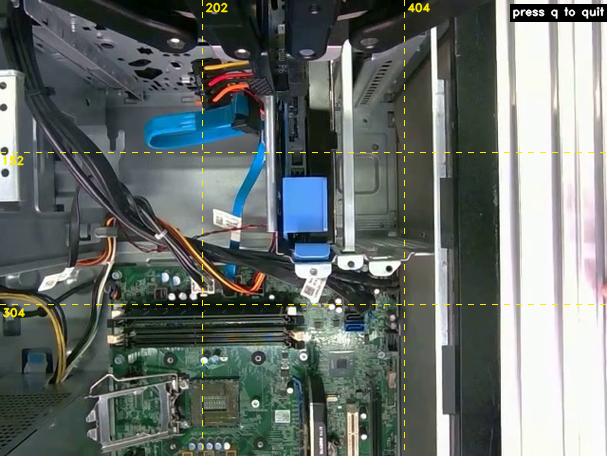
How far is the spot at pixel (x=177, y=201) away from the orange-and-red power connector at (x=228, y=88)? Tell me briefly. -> About 18.1 centimeters.
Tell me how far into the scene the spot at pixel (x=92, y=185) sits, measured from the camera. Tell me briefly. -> 23.9 centimeters.
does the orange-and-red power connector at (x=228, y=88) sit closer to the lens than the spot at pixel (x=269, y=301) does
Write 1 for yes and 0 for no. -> 1
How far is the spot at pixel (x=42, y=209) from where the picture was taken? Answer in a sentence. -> It's 23.8 centimeters away.
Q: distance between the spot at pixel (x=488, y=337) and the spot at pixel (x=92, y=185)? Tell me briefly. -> Close to 24.1 centimeters.
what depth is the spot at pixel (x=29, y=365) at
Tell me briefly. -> About 32.9 centimeters.
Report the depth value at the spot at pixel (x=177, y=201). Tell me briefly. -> Roughly 33.9 centimeters from the viewpoint.
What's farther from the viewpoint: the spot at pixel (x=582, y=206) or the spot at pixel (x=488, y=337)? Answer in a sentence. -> It would be the spot at pixel (x=582, y=206).
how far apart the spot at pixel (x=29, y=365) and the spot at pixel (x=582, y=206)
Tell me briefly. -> Straight line: 52.1 centimeters.
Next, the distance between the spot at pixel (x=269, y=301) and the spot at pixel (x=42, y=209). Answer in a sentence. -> They're about 17.8 centimeters apart.
